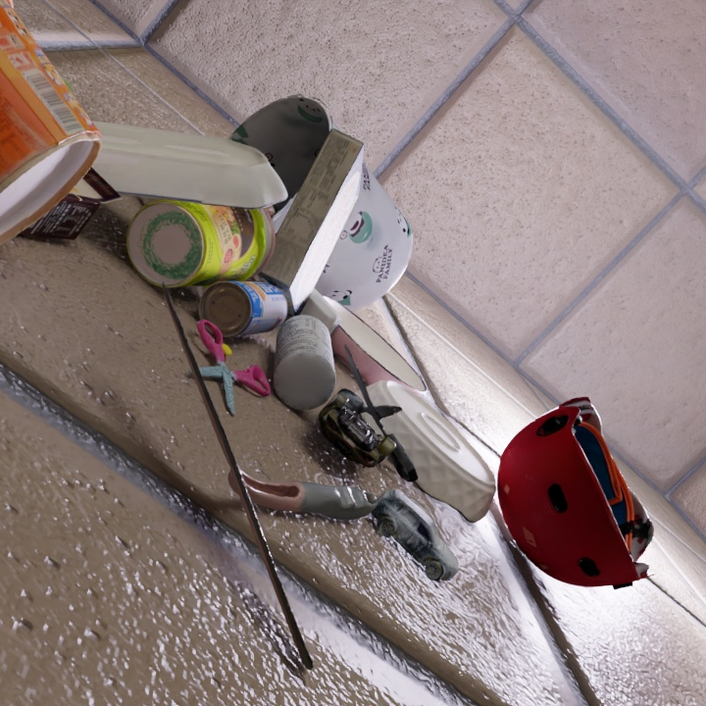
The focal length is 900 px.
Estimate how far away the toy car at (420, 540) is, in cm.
74.9
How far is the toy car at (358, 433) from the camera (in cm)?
83.2
